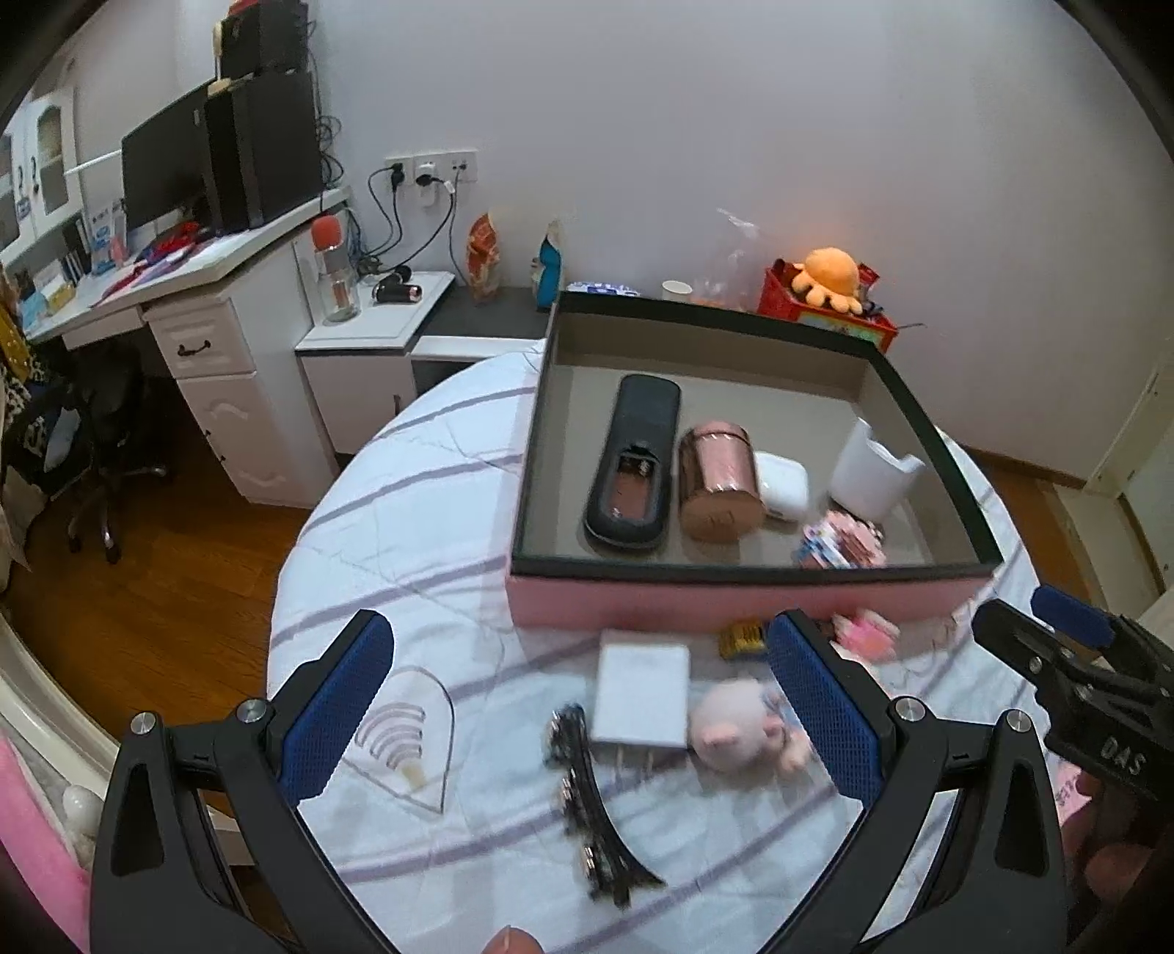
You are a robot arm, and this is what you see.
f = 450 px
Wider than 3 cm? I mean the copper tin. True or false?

True.

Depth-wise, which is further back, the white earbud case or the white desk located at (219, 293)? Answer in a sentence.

Depth comparison of the white earbud case and the white desk: the farther is the white desk.

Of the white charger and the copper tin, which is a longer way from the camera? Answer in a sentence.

Of the white charger and the copper tin, the more remote from the camera is the copper tin.

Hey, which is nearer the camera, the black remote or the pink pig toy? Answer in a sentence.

Measured from the camera, the closer of the black remote and the pink pig toy is the pink pig toy.

